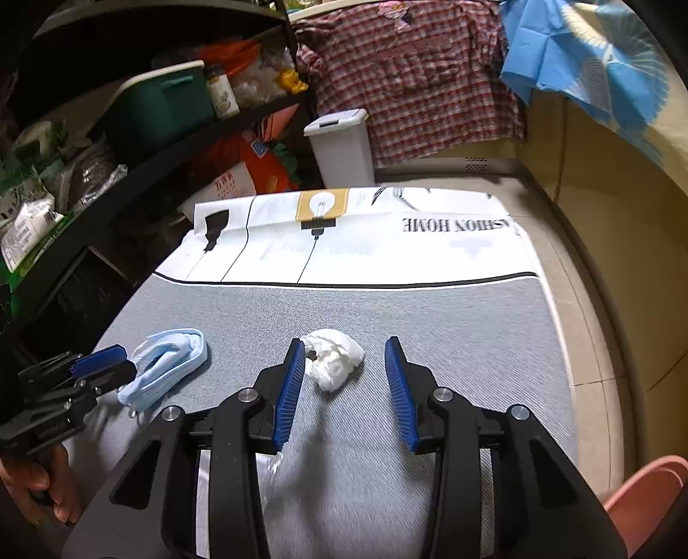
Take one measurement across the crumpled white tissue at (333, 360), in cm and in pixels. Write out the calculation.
Real size ≈ 3.8 cm
Edge pixels: (307, 334), (349, 376)
Size in the image = √((349 − 307)² + (376 − 334)²) = 59 px
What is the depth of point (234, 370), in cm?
18.2
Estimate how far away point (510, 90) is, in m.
0.600
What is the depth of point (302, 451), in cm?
13.0
